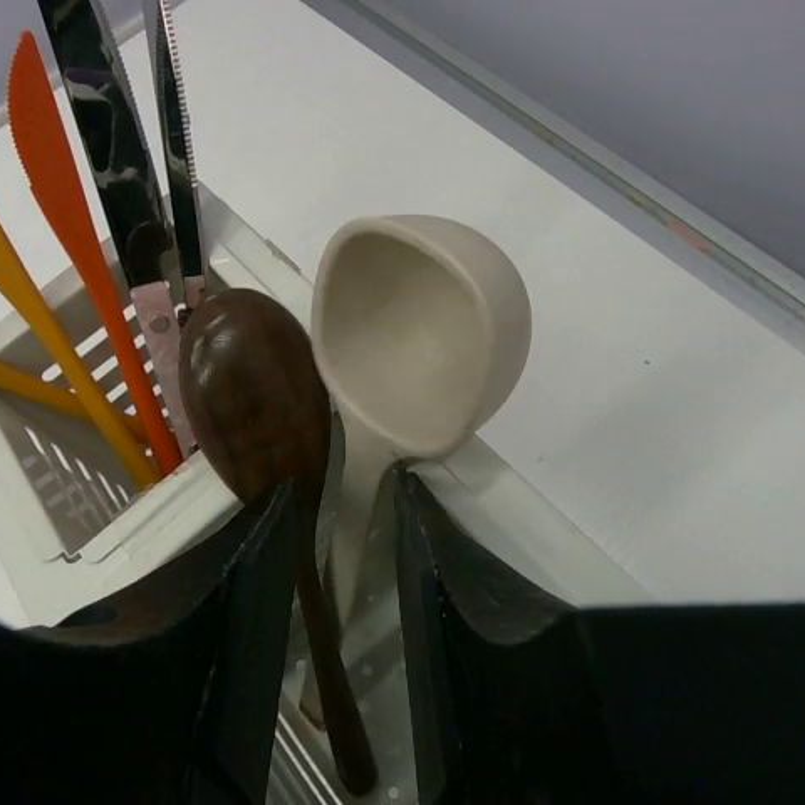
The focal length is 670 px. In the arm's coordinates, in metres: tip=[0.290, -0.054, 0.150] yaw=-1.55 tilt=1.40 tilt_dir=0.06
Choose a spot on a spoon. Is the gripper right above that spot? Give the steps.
Spoon: pixel (255, 398)
Spot straight below the gripper: (345, 492)
Gap right in the image ~ -0.014 m
Gap up in the image ~ 0.014 m
Image right, in the arm's axes = (cos(yaw), sin(yaw)) = (cos(-1.55), sin(-1.55)) = (0.021, -1.000)
Image up, in the arm's axes = (-sin(yaw), cos(yaw)) = (1.000, 0.021)
Move = gap right * image right + gap up * image up = -0.014 * (0.021, -1.000) + 0.014 * (1.000, 0.021) = (0.014, 0.014) m
New position = tip + move = (0.290, -0.054) + (0.014, 0.014) = (0.304, -0.040) m
Distance to move = sqrt(0.014**2 + 0.014**2) = 0.01980 m
Lined up (within 0.02 m)? 0.01980 < 0.02, so yes
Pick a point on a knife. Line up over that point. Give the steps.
Knife: pixel (81, 34)
Spot straight below the gripper: (345, 492)
Gap right in the image ~ -0.052 m
Gap up in the image ~ 0.105 m
Image right, in the arm's axes = (cos(yaw), sin(yaw)) = (cos(-1.55), sin(-1.55)) = (0.021, -1.000)
Image up, in the arm's axes = (-sin(yaw), cos(yaw)) = (1.000, 0.021)
Move = gap right * image right + gap up * image up = -0.052 * (0.021, -1.000) + 0.105 * (1.000, 0.021) = (0.104, 0.054) m
New position = tip + move = (0.290, -0.054) + (0.104, 0.054) = (0.394, 0.000) m
Distance to move = sqrt(0.104**2 + 0.054**2) = 0.117 m
Lined up to begin with (within 0.02 m)? 0.117 >= 0.02, so no
